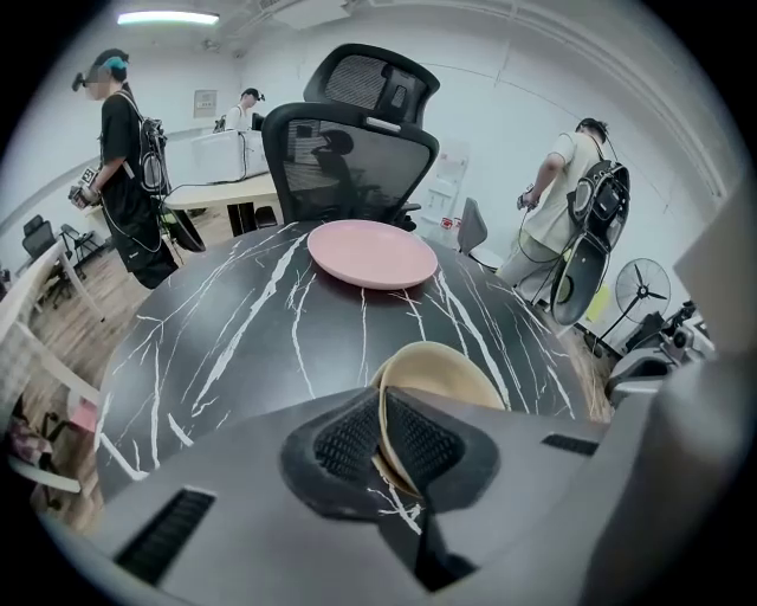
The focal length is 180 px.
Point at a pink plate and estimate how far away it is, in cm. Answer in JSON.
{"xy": [371, 255], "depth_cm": 35.2}
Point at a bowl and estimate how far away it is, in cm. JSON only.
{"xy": [444, 369], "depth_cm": 14.5}
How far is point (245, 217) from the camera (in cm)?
69.7
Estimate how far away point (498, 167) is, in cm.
132.9
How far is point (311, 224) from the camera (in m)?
0.435
